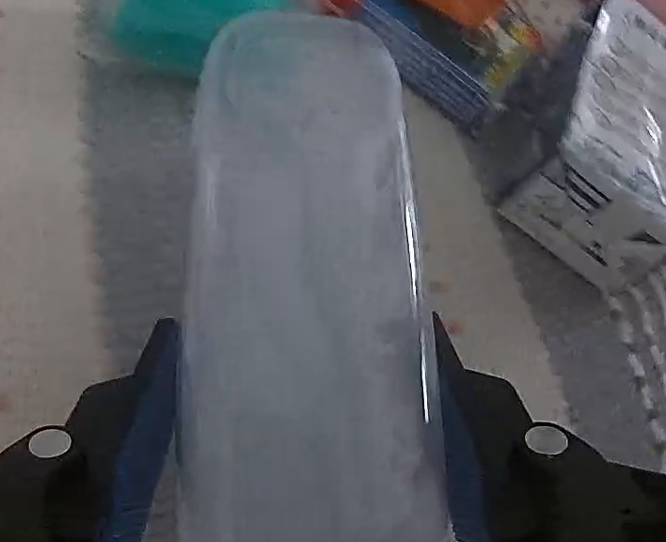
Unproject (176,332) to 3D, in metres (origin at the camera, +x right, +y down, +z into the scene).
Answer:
(-0.030, 0.012, 0.110)

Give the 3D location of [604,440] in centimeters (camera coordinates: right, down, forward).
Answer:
(8.3, 5.5, 16.1)

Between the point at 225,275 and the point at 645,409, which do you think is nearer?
the point at 225,275

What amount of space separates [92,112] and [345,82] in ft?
0.249

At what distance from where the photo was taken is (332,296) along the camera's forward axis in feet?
0.344

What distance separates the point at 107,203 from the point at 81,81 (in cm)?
4.2

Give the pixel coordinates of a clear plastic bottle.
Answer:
[301, 244]

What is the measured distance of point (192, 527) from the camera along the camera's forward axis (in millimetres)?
93

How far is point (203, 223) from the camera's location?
10.8 centimetres

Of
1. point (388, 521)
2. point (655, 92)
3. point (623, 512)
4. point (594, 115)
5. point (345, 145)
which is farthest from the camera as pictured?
point (655, 92)

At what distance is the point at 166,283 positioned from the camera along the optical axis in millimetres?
138

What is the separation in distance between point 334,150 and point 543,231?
0.092 m

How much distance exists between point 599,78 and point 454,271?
0.085 metres

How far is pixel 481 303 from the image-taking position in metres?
0.166

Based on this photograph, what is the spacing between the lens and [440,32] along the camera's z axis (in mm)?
181

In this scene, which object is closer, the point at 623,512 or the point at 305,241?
the point at 623,512

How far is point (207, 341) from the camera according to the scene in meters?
0.100

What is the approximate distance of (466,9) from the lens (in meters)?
0.182
